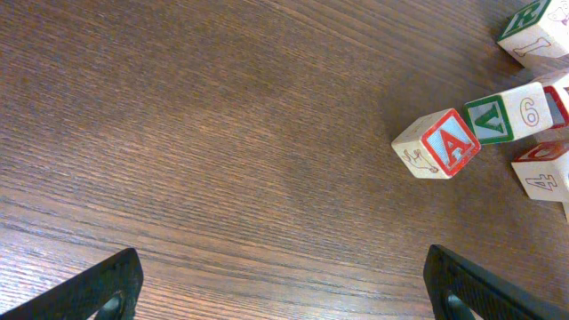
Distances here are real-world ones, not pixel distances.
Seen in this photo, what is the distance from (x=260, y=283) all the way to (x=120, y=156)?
0.355 ft

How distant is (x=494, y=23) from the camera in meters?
0.208

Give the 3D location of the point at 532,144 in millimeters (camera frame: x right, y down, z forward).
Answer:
(180, -12, 208)

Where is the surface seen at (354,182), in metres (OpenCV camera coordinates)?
(0.044, 0.014, 0.183)

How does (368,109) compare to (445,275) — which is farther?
(368,109)

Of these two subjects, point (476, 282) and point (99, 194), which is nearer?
point (476, 282)

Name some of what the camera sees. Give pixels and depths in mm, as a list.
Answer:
- green-faced block [510, 113]: 171 mm

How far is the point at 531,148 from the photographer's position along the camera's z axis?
207 mm

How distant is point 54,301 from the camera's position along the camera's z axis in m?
0.061

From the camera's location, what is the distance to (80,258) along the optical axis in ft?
0.505

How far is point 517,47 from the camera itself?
198 millimetres

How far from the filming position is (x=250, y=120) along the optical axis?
0.174 m

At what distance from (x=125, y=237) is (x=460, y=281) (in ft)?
0.519

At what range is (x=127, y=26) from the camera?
164mm

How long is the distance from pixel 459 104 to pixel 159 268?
21.9 centimetres

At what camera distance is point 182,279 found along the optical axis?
0.163 metres

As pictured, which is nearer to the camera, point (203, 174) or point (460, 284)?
point (460, 284)

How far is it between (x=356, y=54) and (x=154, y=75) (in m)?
0.125
